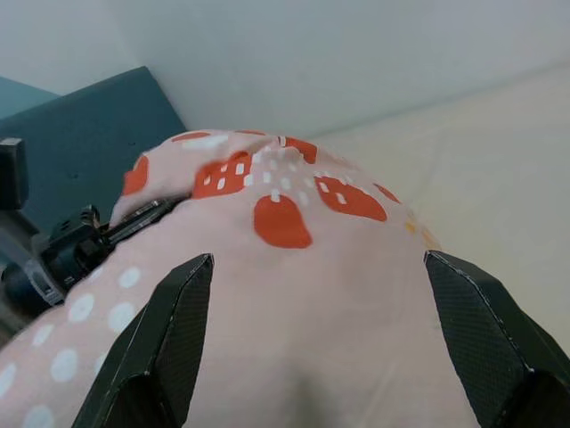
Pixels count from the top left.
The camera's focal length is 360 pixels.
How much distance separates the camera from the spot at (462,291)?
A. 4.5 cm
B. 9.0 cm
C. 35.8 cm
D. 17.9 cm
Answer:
B. 9.0 cm
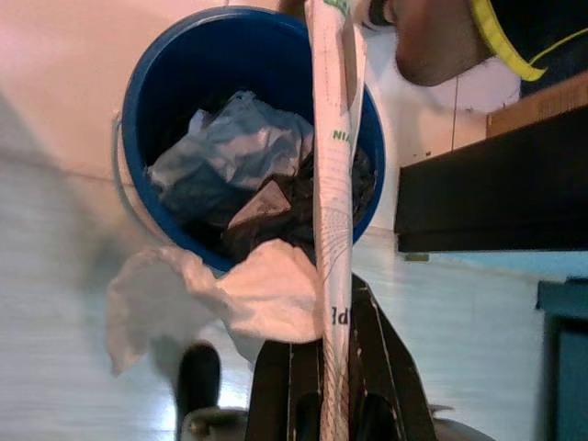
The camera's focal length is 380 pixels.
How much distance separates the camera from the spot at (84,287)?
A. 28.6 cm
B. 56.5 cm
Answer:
B. 56.5 cm
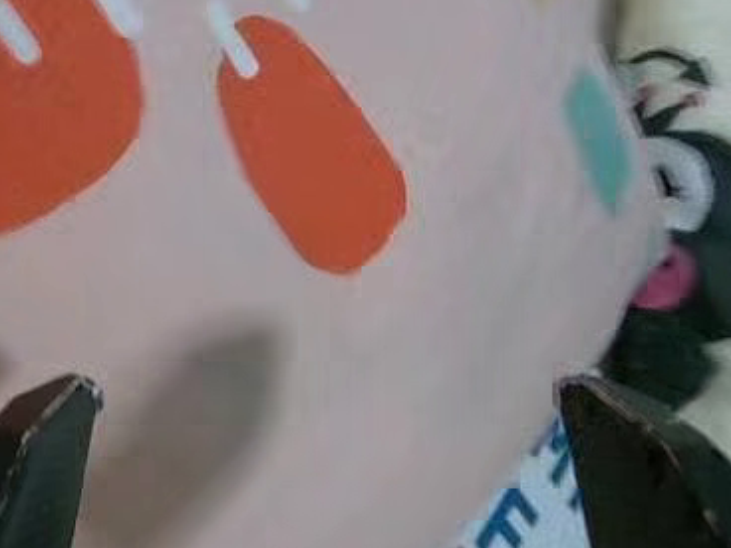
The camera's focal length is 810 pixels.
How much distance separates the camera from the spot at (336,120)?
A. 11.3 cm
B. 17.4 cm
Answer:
B. 17.4 cm
